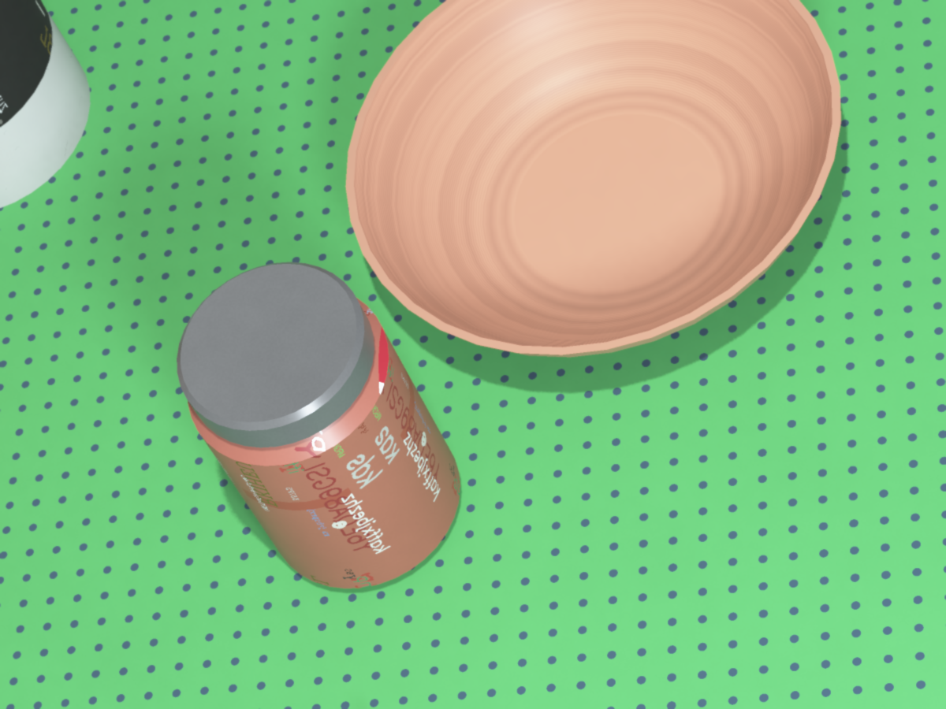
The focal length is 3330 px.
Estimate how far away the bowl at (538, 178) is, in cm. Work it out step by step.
Physical size ≈ 17.5 cm
Edges: (346, 178), (826, 178)
Size in pixels = 826 − 346 = 480 px
Distance = focal length × physical size ÷ size in pixels = 3330 × 17.5 ÷ 480 = 121.4 cm
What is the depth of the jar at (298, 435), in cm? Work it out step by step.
Physical size ≈ 6.8 cm
Edges: (228, 475), (408, 375)
Size in pixels = √((408 − 228)² + (475 − 375)²) = 206 px
Distance = focal length × physical size ÷ size in pixels = 3330 × 6.8 ÷ 206 = 109.9 cm
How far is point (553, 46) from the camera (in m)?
1.234
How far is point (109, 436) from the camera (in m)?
1.217
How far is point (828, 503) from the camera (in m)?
1.121
